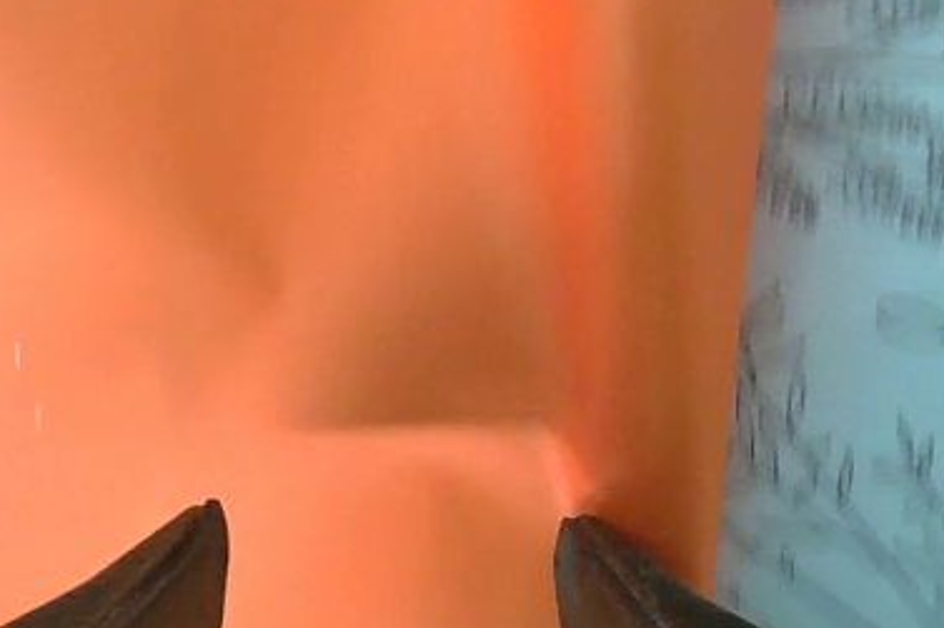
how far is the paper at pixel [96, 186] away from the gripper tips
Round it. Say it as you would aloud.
seven centimetres
